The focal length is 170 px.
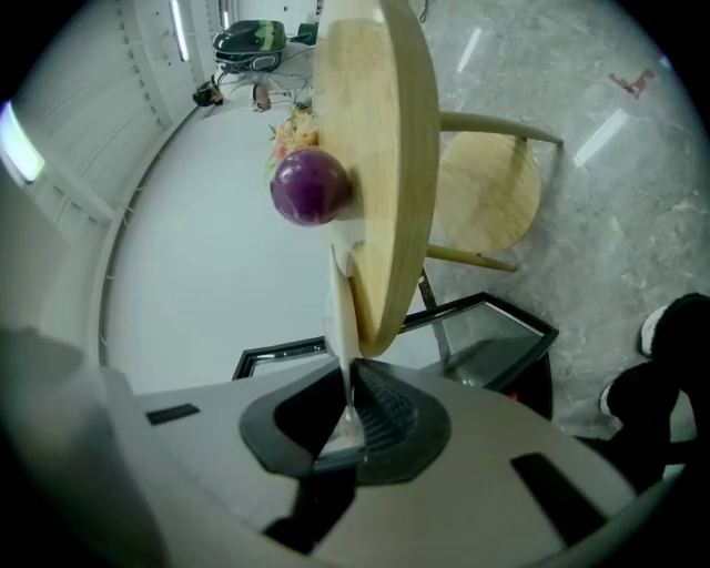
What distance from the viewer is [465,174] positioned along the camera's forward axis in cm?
41.5

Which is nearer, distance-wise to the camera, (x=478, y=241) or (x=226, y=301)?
(x=478, y=241)

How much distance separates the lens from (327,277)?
945mm

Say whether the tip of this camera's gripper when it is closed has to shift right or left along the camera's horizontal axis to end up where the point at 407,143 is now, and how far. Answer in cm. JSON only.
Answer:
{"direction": "right", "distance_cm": 2.3}

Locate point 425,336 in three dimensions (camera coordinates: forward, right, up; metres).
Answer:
(0.530, 0.241, -0.195)

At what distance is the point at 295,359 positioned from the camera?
477 mm

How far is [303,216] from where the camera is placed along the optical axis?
0.097 meters

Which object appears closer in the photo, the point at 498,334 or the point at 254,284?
the point at 498,334

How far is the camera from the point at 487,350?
425 mm

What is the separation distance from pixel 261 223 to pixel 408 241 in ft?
3.827

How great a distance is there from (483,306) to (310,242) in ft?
3.199

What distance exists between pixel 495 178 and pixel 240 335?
3.968 feet

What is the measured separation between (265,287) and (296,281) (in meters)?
0.179

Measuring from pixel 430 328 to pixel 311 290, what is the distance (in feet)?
2.066

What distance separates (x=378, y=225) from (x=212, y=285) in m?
1.129

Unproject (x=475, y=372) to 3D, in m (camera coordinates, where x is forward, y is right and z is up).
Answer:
(0.352, 0.318, -0.245)

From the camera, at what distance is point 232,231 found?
93.3cm

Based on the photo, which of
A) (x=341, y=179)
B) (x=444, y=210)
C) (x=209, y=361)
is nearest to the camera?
(x=341, y=179)

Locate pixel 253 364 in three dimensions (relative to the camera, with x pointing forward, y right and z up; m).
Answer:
(0.449, -0.319, -0.268)

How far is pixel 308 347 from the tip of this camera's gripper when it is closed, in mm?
444

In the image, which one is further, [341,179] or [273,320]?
[273,320]

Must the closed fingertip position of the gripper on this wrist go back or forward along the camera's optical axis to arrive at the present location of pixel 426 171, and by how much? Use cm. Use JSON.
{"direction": "back", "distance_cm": 6.2}

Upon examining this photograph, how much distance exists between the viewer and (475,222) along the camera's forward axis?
42.4cm

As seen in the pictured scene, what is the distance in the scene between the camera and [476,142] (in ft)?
1.105

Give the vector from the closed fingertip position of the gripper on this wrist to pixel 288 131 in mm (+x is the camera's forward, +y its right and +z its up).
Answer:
(146, -122, 345)

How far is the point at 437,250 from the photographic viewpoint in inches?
16.25

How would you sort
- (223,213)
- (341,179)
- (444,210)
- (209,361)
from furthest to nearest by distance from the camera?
(223,213), (209,361), (444,210), (341,179)
